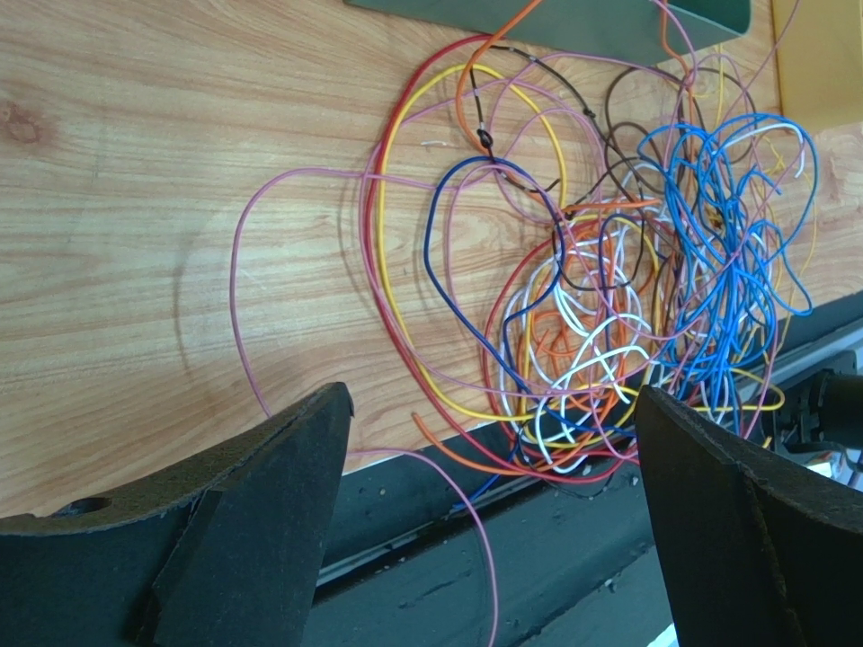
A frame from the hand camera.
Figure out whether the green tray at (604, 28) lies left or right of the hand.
Right.
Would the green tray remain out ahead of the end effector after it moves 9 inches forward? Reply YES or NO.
NO.
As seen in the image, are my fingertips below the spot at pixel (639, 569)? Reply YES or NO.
NO.
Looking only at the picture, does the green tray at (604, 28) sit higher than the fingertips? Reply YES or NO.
YES.
